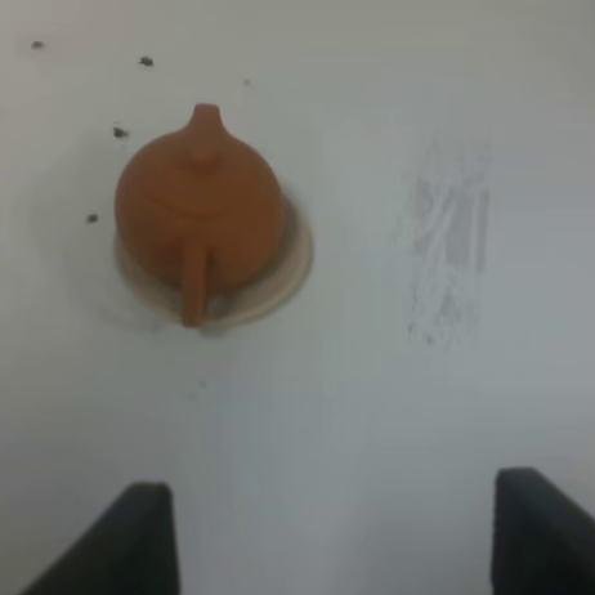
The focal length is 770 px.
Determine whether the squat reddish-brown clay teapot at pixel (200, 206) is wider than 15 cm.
no
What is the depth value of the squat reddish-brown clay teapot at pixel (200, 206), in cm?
~38.0 cm
